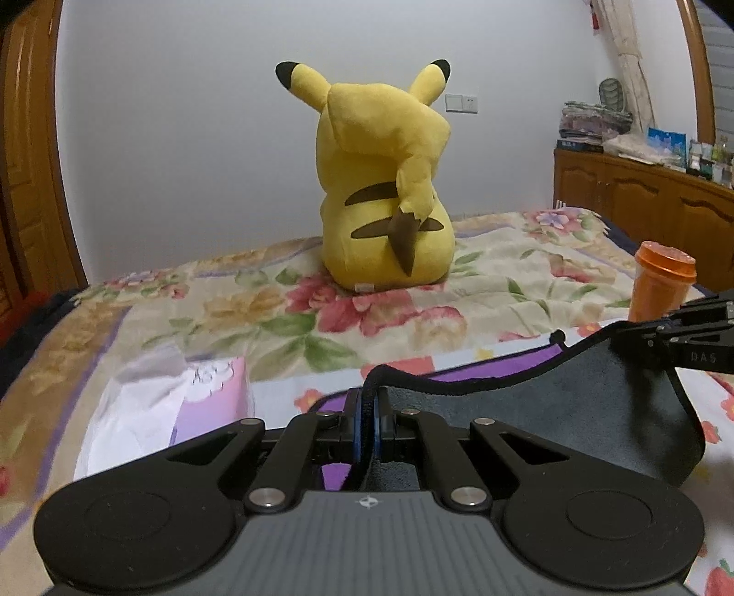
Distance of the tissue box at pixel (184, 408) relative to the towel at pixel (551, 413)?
26.3 cm
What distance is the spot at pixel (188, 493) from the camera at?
5.5 cm
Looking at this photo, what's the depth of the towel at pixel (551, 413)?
20.9 cm
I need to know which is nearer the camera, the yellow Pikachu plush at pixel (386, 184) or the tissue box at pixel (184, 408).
the tissue box
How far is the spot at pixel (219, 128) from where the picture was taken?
121.7 cm
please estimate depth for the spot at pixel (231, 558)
4.1 cm
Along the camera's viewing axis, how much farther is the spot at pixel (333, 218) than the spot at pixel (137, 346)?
13.1 cm
